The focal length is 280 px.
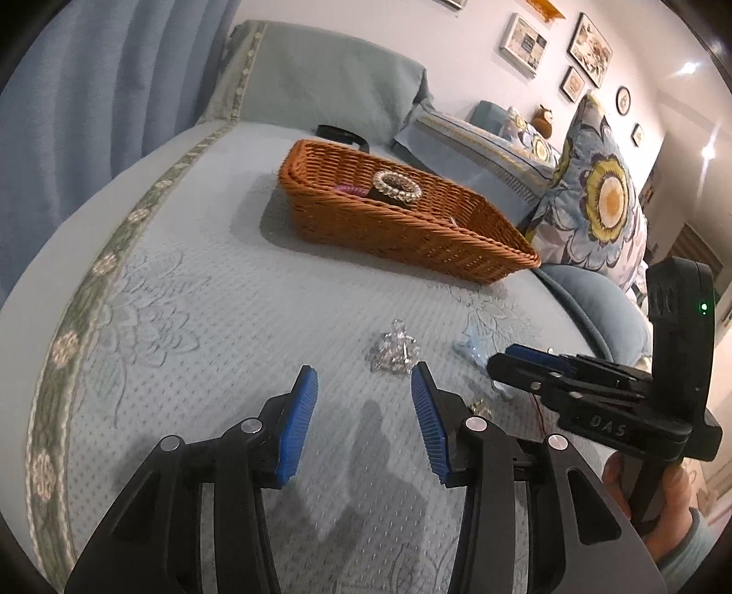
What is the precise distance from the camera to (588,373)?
0.15 meters

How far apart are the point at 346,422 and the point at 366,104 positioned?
1.10 meters

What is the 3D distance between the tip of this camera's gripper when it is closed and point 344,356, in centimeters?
4.3

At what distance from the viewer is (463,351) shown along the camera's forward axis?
0.21 meters

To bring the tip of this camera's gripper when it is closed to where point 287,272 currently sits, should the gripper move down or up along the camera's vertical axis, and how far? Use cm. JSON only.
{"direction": "up", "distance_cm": 5.8}

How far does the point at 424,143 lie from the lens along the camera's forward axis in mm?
846

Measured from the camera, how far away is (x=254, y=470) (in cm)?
6.2

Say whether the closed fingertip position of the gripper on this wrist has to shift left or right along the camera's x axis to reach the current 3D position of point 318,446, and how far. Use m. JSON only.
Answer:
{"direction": "left", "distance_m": 0.023}

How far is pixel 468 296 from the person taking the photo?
277 mm

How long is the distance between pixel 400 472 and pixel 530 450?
7.9 cm

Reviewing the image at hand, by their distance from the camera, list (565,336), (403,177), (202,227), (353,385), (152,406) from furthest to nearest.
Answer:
1. (565,336)
2. (403,177)
3. (202,227)
4. (353,385)
5. (152,406)

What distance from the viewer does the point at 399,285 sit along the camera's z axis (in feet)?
0.81

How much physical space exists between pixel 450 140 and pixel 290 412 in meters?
0.90

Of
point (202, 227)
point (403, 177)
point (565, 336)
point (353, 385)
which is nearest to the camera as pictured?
point (353, 385)

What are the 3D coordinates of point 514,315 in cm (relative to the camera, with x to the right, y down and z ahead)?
(16.8, 1.5, 28.5)

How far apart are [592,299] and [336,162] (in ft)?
1.57

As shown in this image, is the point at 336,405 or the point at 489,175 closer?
the point at 336,405

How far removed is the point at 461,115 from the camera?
1164mm

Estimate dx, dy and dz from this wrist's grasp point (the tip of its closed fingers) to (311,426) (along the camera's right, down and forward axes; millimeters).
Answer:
(-27, 28, 1)

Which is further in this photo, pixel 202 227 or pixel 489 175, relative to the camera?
pixel 489 175

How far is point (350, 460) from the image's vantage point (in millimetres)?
124

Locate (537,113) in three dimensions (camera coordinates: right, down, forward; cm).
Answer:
(103.7, -114.2, 117.4)

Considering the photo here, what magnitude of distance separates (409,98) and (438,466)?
1235 millimetres

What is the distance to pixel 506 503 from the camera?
0.05 m

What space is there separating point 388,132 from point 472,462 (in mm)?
1148

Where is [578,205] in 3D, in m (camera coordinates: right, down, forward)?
(0.388, -0.176, 0.383)

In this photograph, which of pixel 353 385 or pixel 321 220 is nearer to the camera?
pixel 353 385
